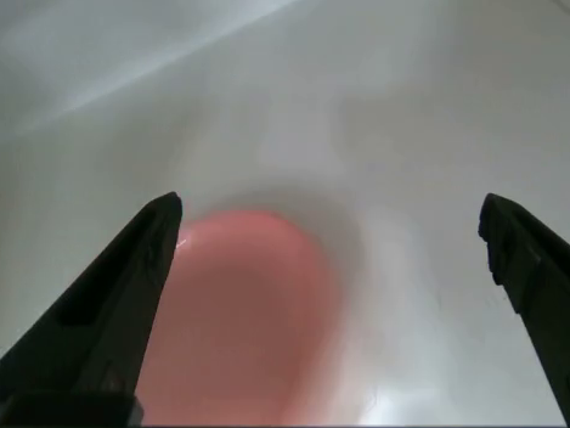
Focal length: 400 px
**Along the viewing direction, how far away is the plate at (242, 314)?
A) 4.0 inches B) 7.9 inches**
B) 7.9 inches

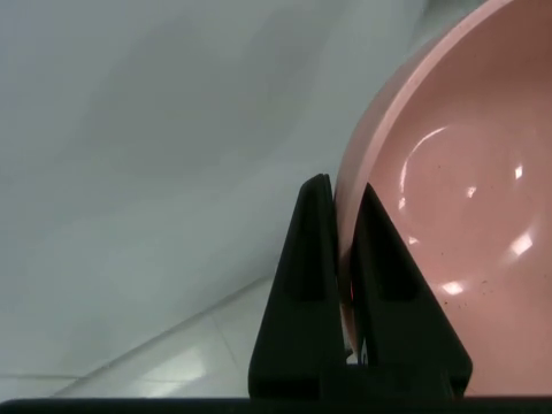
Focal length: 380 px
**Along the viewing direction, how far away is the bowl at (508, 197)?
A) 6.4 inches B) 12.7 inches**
A) 6.4 inches

